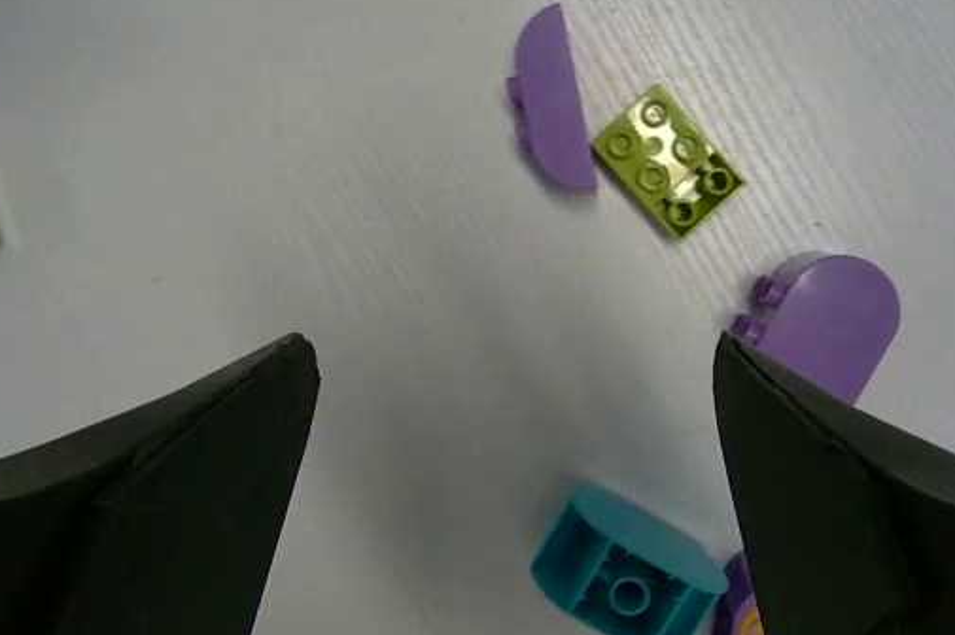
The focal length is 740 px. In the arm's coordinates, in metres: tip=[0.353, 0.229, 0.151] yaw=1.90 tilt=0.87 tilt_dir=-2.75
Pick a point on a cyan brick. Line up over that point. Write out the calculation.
Cyan brick: at (630, 577)
Going straight down, the gripper lands at: (552, 308)
Gap right in the picture: about 0.029 m
Gap up in the picture: about -0.087 m
Picture right, in the arm's axes = (cos(yaw), sin(yaw)) = (cos(1.90), sin(1.90)) = (-0.323, 0.946)
Picture up, in the arm's axes = (-sin(yaw), cos(yaw)) = (-0.946, -0.323)
Move = gap right * picture right + gap up * picture up = 0.029 * (-0.323, 0.946) + (-0.087) * (-0.946, -0.323) = (0.073, 0.056) m
Target = tip + move = (0.353, 0.229) + (0.073, 0.056) = (0.426, 0.285) m
Distance to move = sqrt(0.073^2 + 0.056^2) = 0.092 m
Lined up before the move (within 0.02 m)? 0.092 >= 0.02, so no
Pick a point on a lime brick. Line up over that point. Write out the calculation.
Lime brick: at (672, 163)
Going straight down, the gripper lands at: (552, 308)
Gap right in the picture: about 0.042 m
Gap up in the picture: about 0.052 m
Picture right, in the arm's axes = (cos(yaw), sin(yaw)) = (cos(1.90), sin(1.90)) = (-0.323, 0.946)
Picture up, in the arm's axes = (-sin(yaw), cos(yaw)) = (-0.946, -0.323)
Move = gap right * picture right + gap up * picture up = 0.042 * (-0.323, 0.946) + 0.052 * (-0.946, -0.323) = (-0.063, 0.023) m
Target = tip + move = (0.353, 0.229) + (-0.063, 0.023) = (0.290, 0.252) m
Distance to move = sqrt((-0.063)^2 + 0.023^2) = 0.067 m
Lined up before the move (within 0.02 m)? 0.067 >= 0.02, so no
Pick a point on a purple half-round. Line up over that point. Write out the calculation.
Purple half-round: at (549, 97)
Going straight down, the gripper lands at: (552, 308)
Gap right in the picture: about 0.001 m
Gap up in the picture: about 0.073 m
Picture right, in the arm's axes = (cos(yaw), sin(yaw)) = (cos(1.90), sin(1.90)) = (-0.323, 0.946)
Picture up, in the arm's axes = (-sin(yaw), cos(yaw)) = (-0.946, -0.323)
Move = gap right * picture right + gap up * picture up = 0.001 * (-0.323, 0.946) + 0.073 * (-0.946, -0.323) = (-0.069, -0.023) m
Target = tip + move = (0.353, 0.229) + (-0.069, -0.023) = (0.284, 0.206) m
Distance to move = sqrt((-0.069)^2 + (-0.023)^2) = 0.073 m
Lined up before the move (within 0.02 m)? 0.073 >= 0.02, so no
